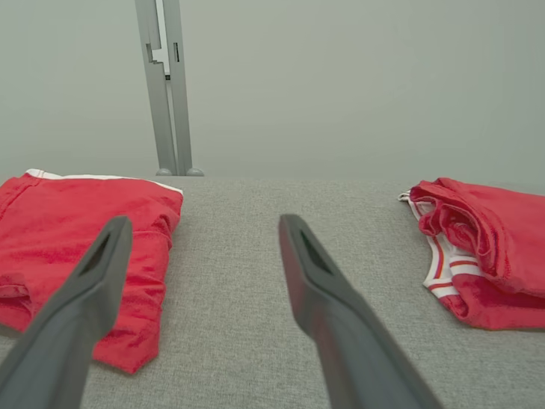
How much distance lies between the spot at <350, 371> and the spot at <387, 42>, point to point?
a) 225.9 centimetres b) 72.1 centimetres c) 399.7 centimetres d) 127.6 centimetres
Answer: b
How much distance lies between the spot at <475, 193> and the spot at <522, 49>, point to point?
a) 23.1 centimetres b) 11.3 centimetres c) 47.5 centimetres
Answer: c
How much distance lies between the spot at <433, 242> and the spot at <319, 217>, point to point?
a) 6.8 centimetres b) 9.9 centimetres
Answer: b
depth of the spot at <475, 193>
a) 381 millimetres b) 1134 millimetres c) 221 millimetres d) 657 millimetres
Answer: a
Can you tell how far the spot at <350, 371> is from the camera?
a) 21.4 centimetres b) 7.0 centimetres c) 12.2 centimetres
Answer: b
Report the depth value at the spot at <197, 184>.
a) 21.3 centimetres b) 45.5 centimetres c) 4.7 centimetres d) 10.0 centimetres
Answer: b
